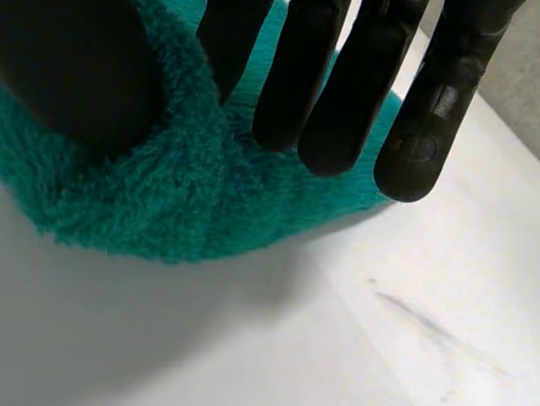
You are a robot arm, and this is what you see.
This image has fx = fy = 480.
* **viewer distance to the spot at (313, 185) (cm):** 20.2
* **which nearer the spot at (388, 38) vs the spot at (496, 100):** spot at (388, 38)
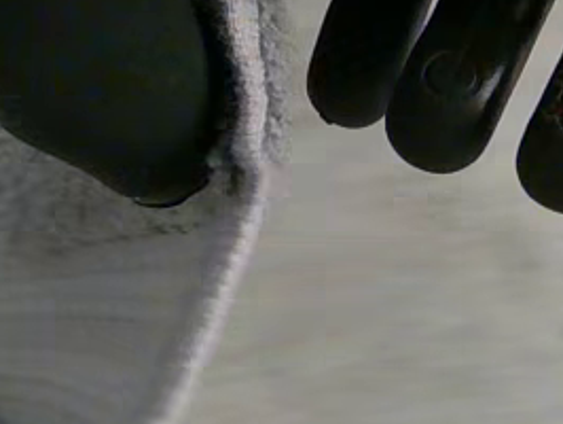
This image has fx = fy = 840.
* **viewer distance to the spot at (513, 268) (cm):** 58.7
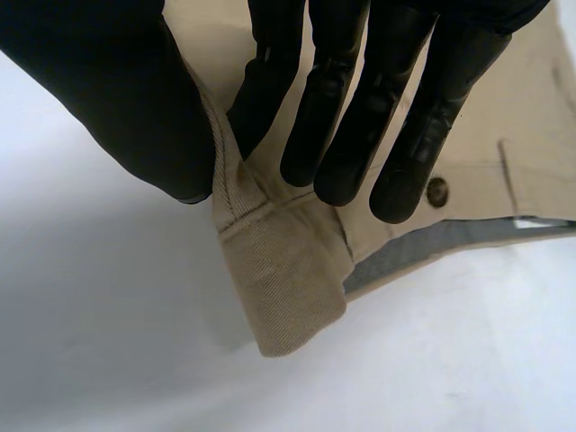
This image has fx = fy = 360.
* **viewer distance to the spot at (340, 388) (cm):** 17.6
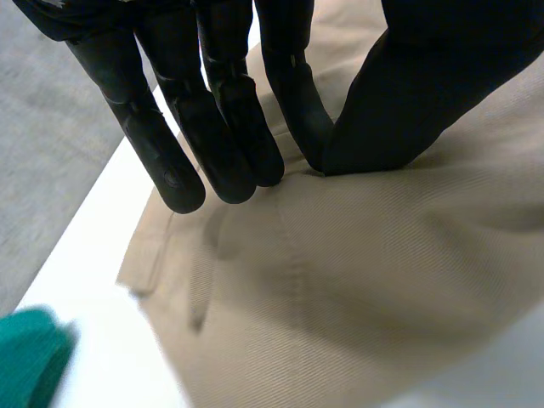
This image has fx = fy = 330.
* **viewer distance to the spot at (169, 297) (cm):** 18.2
